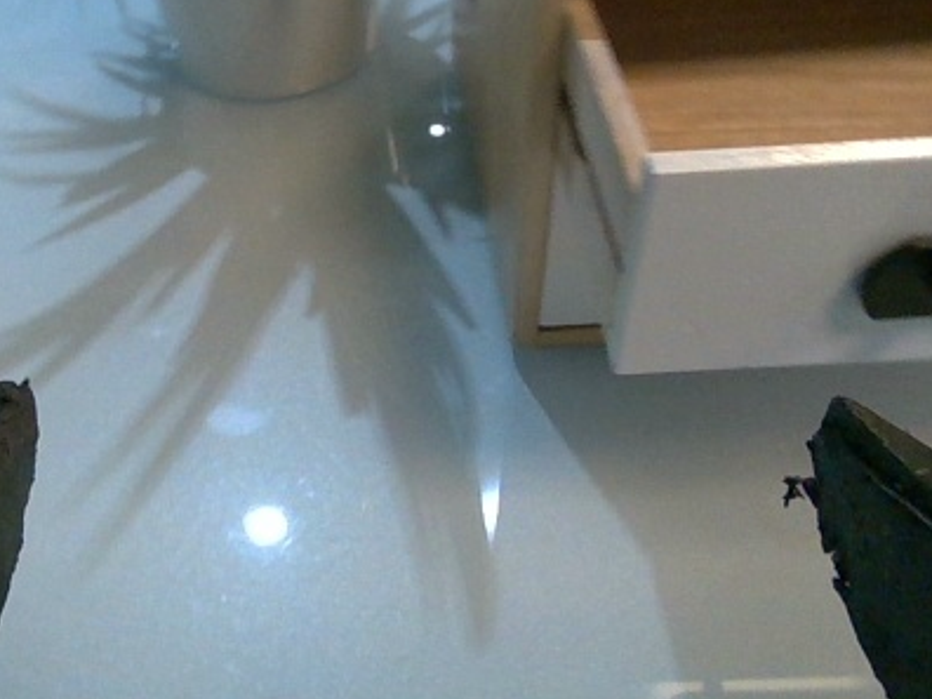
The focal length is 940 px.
### In this wrist-cam shot, is the drawer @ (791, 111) right of the fingers? Write 1 for yes and 0 for no.
1

### fingertips to the drawer, forward component along the gripper's axis only? I need it in mm.
242 mm

